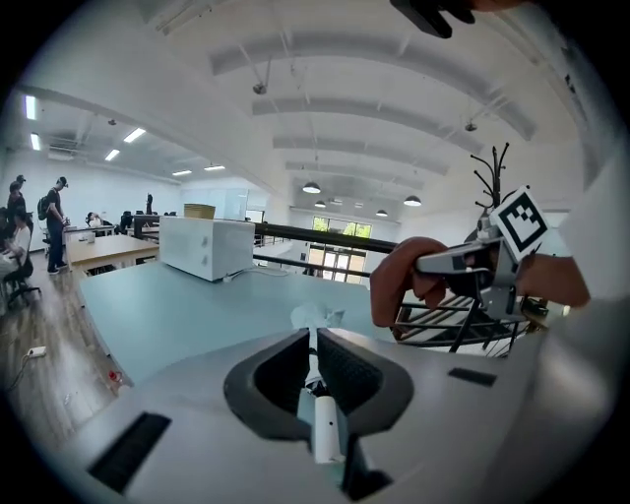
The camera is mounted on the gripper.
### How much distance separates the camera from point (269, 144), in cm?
402 centimetres.

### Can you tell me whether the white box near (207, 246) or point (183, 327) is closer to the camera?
Point (183, 327).

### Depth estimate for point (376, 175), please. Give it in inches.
190 inches.

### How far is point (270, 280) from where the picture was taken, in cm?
71 centimetres.

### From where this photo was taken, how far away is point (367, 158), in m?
4.11 metres.

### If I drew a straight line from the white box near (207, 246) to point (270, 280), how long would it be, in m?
0.33 metres.

